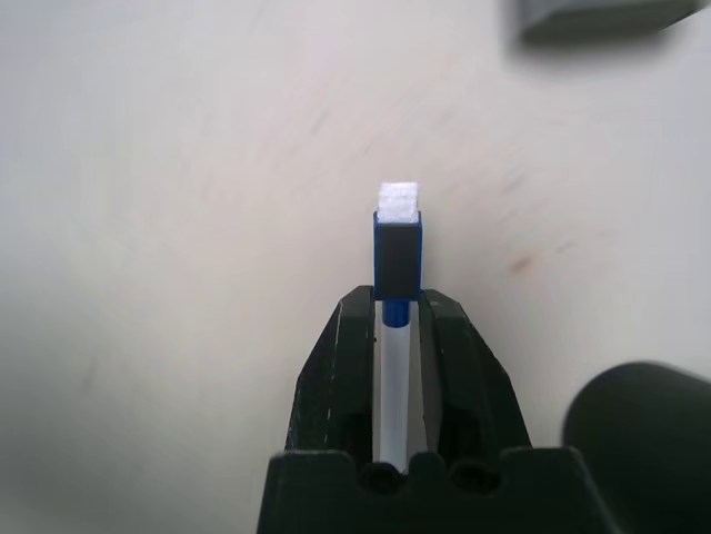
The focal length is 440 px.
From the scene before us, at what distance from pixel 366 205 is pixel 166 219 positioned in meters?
0.068

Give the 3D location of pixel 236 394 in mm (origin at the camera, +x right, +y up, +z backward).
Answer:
(-40, -47, -157)

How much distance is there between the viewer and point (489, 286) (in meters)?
0.158

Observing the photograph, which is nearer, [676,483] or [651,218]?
[676,483]

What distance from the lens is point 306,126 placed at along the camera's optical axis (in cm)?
14.7

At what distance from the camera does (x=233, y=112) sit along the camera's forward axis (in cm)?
14.5

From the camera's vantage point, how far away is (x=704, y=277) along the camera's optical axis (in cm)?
16.2

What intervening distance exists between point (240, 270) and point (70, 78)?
82mm

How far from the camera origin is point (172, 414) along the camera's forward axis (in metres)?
0.157

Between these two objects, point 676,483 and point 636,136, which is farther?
point 636,136

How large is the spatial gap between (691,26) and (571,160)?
0.060 metres

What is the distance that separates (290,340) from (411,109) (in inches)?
3.55

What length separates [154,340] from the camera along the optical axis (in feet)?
0.502

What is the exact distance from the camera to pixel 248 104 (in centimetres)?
14.5

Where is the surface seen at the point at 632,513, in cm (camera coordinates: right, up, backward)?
(8.3, -7.3, -12.6)

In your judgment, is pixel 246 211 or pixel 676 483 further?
pixel 246 211

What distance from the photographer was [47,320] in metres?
0.150

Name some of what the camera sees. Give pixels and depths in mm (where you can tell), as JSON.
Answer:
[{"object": "blue-and-white pen", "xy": [396, 253], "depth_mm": 115}, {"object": "grey case", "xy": [600, 15]}]
